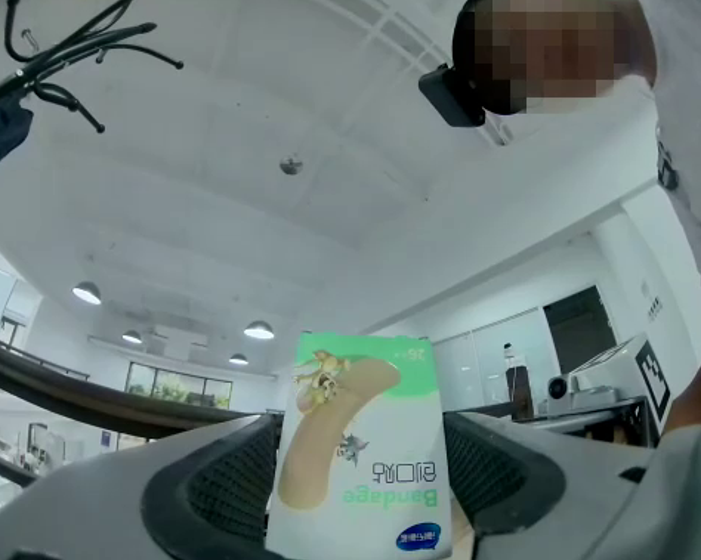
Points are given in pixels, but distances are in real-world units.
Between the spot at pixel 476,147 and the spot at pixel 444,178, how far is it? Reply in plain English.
Straight line: 0.69 meters.
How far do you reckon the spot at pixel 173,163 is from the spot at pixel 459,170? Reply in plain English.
That's roughly 4.46 meters.
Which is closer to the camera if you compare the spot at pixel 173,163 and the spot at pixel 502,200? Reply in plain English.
That's the spot at pixel 502,200.
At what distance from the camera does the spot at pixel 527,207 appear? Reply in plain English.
Its depth is about 2.07 meters.
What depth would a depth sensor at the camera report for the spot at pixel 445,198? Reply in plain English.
That's 3.17 meters.
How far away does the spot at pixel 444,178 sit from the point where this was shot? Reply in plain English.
Maybe 3.32 meters.
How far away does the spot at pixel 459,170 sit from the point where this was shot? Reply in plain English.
I'd say 3.11 meters.
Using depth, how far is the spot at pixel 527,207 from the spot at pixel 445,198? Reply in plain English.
Best guess: 1.28 meters.
